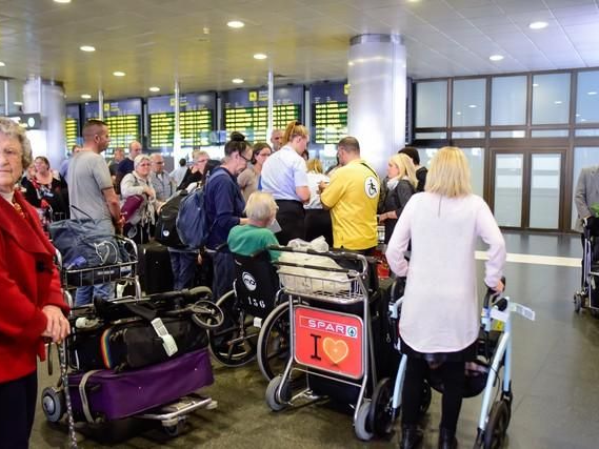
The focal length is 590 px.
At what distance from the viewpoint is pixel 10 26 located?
7.84m

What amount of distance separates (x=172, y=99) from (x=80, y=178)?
10627 mm

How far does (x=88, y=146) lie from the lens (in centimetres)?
443

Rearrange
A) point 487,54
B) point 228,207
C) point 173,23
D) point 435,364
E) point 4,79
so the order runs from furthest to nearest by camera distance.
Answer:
point 4,79 > point 487,54 > point 173,23 > point 228,207 > point 435,364

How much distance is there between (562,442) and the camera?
2.98m

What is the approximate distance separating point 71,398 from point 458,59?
9.40m

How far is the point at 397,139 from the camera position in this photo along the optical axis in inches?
353

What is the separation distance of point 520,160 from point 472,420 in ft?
32.9

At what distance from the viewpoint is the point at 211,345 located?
4070mm

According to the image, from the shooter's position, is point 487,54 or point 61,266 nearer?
point 61,266

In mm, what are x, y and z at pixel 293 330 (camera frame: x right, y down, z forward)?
(-35, 595, 3283)

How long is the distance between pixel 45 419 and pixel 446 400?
7.05 ft

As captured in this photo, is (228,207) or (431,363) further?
(228,207)

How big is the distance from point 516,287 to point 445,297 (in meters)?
4.62

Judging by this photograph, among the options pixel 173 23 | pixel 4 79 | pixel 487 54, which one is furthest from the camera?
pixel 4 79

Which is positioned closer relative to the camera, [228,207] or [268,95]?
[228,207]

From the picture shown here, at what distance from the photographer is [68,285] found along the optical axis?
333 cm

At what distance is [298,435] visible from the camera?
119 inches

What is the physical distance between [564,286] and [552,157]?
19.7 feet

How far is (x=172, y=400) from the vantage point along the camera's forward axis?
9.71 ft

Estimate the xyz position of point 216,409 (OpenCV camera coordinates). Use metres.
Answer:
(-0.48, 1.06, 3.36)

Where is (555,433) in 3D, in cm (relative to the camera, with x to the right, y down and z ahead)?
(133, 109, 307)

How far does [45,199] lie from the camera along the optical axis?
22.1ft
